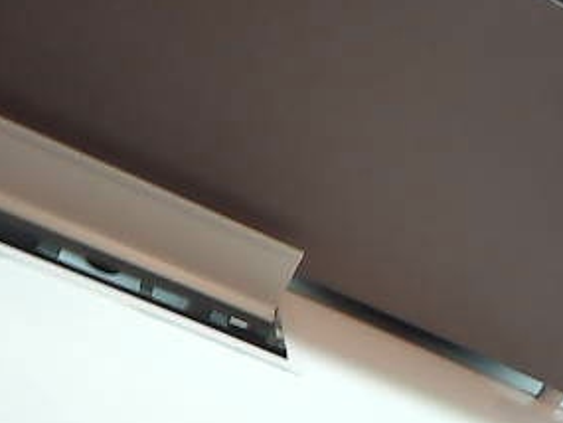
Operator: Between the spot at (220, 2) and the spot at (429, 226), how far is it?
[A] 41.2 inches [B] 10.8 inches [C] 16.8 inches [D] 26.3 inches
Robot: B
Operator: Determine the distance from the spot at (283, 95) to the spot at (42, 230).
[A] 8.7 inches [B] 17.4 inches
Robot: A
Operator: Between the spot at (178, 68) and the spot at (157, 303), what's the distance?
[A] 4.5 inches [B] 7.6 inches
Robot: B
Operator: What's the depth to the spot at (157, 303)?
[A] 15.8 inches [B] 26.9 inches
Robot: B
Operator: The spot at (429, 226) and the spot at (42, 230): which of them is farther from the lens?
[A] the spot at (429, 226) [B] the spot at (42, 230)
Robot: A
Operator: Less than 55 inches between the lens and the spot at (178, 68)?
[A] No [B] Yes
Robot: B
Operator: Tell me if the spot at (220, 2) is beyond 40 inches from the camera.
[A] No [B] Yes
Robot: A
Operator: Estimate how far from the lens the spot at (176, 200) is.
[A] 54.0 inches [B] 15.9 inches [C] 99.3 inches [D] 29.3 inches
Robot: D
